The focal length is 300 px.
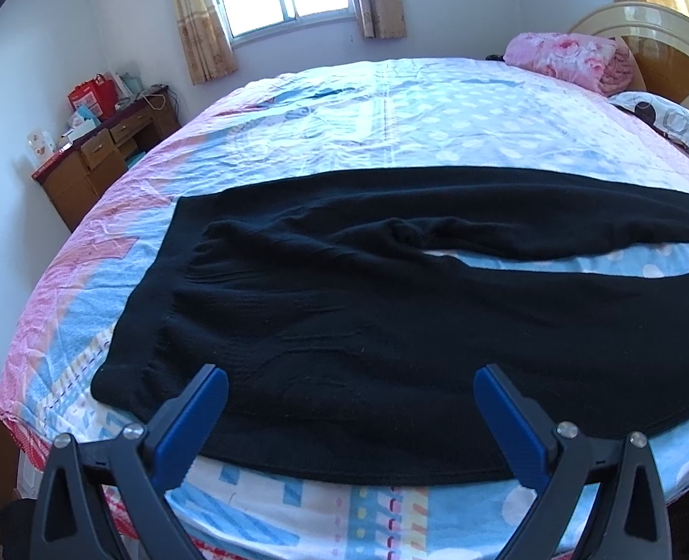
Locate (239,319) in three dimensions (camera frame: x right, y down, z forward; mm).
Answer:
(-76, 28, 204)

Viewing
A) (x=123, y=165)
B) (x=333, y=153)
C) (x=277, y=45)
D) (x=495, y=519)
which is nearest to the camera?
(x=495, y=519)

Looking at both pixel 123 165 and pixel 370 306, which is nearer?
pixel 370 306

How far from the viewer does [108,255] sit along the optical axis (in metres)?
0.311

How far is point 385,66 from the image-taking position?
946 mm

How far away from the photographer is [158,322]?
0.203m

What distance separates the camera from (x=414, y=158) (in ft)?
1.146

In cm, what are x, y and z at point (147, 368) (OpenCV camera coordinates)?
(-14.4, 6.4, 17.5)

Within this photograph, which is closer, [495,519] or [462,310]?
[495,519]

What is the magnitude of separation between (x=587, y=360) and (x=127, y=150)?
2494mm

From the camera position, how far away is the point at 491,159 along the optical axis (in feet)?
1.049

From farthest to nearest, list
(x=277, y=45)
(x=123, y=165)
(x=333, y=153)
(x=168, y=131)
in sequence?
(x=168, y=131) → (x=277, y=45) → (x=123, y=165) → (x=333, y=153)

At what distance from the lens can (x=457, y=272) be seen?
0.654ft

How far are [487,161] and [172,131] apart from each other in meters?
2.467

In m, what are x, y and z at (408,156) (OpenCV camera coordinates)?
(0.082, -0.160, 0.356)

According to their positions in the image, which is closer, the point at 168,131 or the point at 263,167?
the point at 263,167

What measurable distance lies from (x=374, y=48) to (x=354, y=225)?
2163 millimetres

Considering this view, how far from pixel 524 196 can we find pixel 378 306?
0.592 feet

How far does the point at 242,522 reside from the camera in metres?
0.121

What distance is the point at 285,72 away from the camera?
5.959 feet

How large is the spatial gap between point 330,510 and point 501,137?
474 millimetres

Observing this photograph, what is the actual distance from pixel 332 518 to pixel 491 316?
0.159 metres

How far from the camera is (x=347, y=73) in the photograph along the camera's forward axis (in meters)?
0.874
